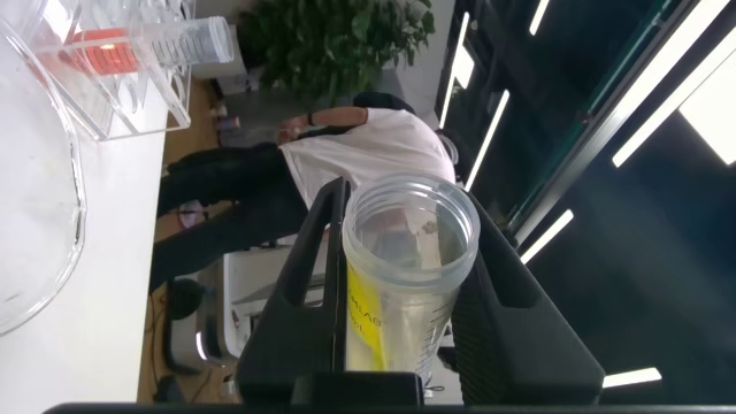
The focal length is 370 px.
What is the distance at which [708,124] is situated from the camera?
2650mm

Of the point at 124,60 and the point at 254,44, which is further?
the point at 254,44

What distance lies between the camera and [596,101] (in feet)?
11.059

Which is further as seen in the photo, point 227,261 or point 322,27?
point 322,27

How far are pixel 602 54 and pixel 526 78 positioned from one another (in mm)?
1155

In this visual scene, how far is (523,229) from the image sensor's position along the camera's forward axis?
16.490 feet

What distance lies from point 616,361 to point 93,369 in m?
4.936

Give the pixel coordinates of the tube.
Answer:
(406, 276)

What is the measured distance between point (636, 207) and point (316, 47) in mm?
3326

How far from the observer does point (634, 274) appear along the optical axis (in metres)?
3.686

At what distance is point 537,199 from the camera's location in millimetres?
4507

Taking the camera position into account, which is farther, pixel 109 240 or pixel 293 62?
pixel 293 62

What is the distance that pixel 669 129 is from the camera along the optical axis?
10.561ft

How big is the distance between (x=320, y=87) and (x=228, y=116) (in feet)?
2.799

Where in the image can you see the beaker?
(33,196)

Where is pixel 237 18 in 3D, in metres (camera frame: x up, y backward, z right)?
(1.479, -2.852, -0.981)

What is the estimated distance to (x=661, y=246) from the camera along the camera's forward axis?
11.123 feet

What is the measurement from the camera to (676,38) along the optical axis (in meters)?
2.703

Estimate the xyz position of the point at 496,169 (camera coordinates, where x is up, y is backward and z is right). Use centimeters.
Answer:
(61.8, -553.7, 194.9)
